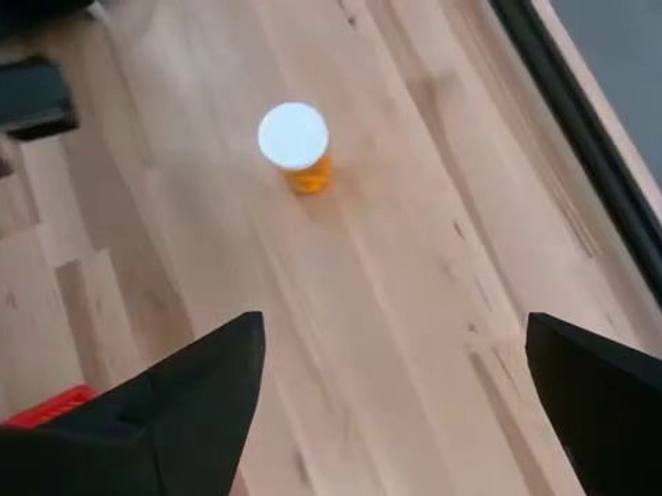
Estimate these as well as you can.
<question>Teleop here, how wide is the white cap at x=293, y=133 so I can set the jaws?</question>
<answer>0.044 m.</answer>
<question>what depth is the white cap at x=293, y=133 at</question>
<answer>0.291 m.</answer>
